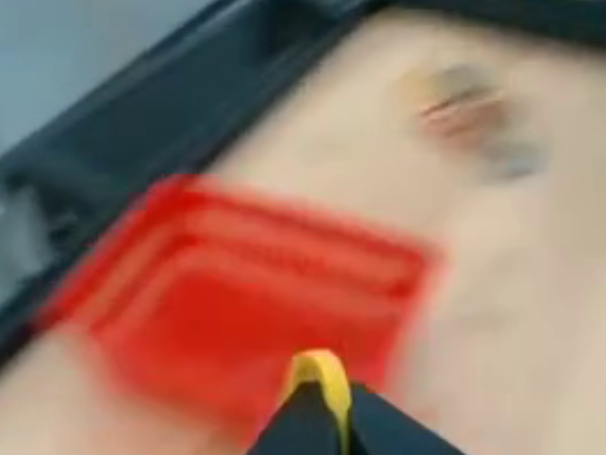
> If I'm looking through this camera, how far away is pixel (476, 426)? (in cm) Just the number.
34.7
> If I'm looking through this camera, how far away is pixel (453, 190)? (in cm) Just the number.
48.2
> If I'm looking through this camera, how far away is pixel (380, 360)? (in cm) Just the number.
35.5
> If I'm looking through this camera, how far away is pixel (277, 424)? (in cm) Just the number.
8.7
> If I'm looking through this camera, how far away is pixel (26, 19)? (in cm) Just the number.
255.9
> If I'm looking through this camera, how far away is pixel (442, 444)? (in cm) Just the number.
8.1
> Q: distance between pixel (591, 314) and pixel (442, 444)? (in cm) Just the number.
35.0
